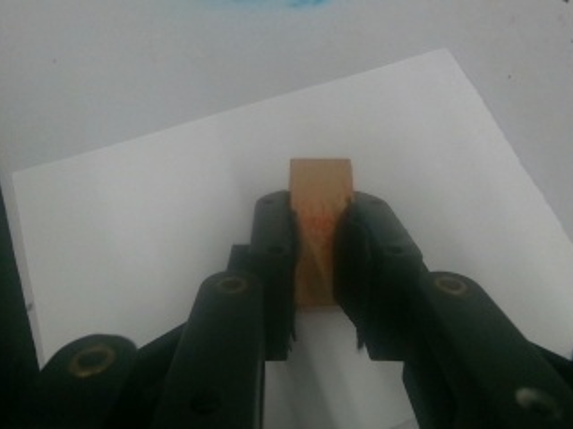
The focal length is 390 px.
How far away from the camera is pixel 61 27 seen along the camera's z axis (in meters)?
0.13

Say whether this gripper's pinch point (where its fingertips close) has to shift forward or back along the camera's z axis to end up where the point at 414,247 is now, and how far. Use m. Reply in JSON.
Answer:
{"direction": "back", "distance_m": 0.038}

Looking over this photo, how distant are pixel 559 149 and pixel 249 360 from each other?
127mm

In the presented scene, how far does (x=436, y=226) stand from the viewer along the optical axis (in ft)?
0.38

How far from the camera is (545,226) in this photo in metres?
0.12

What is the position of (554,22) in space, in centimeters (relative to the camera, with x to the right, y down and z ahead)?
(10.0, -7.2, 14.4)

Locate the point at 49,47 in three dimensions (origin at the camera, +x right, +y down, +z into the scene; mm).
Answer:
(-77, -54, 125)

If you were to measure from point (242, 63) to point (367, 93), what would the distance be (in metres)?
0.04

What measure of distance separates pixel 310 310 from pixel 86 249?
0.210 ft

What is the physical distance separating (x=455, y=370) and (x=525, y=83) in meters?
0.12

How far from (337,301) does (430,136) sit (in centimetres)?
6.7

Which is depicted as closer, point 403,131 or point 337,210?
point 337,210

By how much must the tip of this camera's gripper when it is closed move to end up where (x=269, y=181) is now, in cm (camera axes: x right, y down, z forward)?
(-1.4, -1.6, 0.4)

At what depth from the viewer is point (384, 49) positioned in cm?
13.4

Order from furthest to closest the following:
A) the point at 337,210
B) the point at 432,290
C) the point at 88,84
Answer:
the point at 88,84, the point at 337,210, the point at 432,290

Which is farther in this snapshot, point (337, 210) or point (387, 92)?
point (387, 92)

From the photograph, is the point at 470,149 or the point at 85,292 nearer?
the point at 85,292

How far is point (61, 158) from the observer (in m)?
0.11

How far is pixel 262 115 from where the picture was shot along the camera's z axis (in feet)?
0.40

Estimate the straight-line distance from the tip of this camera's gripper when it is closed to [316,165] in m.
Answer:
0.03

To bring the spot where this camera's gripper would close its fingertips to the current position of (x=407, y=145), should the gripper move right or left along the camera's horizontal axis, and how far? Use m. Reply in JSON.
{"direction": "right", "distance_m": 0.029}

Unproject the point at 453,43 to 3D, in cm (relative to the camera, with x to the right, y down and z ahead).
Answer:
(6.0, -6.1, 13.8)

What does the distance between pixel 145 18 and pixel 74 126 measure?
4.5cm

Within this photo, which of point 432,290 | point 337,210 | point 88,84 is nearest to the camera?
point 432,290

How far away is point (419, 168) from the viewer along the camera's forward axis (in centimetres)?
12.0

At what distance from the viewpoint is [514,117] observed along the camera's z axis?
0.427 feet

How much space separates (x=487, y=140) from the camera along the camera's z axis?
0.12 m
